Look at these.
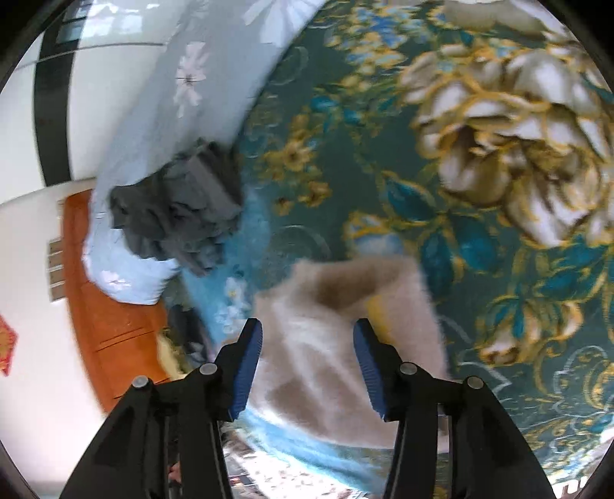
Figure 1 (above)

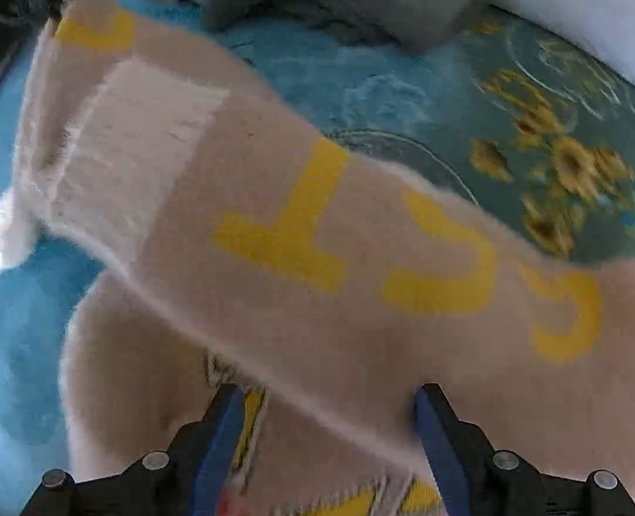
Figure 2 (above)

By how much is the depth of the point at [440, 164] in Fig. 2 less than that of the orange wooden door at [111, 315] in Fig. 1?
61.8 centimetres.

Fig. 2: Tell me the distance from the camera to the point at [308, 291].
11.7 centimetres.

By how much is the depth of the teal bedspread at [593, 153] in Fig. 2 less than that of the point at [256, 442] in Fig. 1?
48.2 centimetres.

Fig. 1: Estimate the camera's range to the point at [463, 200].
15.5 centimetres.

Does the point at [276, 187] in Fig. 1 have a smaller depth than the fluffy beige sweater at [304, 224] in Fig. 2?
No.

